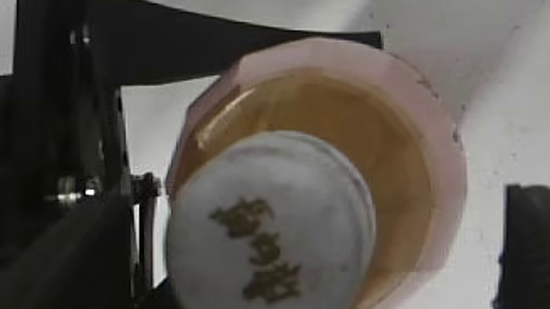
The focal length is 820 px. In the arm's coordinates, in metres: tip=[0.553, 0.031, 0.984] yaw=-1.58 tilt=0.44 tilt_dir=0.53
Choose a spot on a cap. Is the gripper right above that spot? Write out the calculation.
Cap: pixel (269, 264)
Spot straight below the gripper: (318, 253)
Gap right in the picture ≈ -0.005 m
Gap up in the picture ≈ 0.001 m
Picture right, in the arm's axes = (cos(yaw), sin(yaw)) = (cos(-1.58), sin(-1.58)) = (-0.009, -1.000)
Picture up, in the arm's axes = (-sin(yaw), cos(yaw)) = (1.000, -0.009)
Move = gap right × picture right + gap up × picture up = -0.005 × (-0.009, -1.000) + 0.001 × (1.000, -0.009) = (0.001, 0.005) m
Target = tip + move = (0.553, 0.031) + (0.001, 0.005) = (0.554, 0.036) m
Length of the move = √(0.001² + 0.005²) = 0.005 m
Lined up (within 0.02 m)? 0.005 < 0.02, so yes
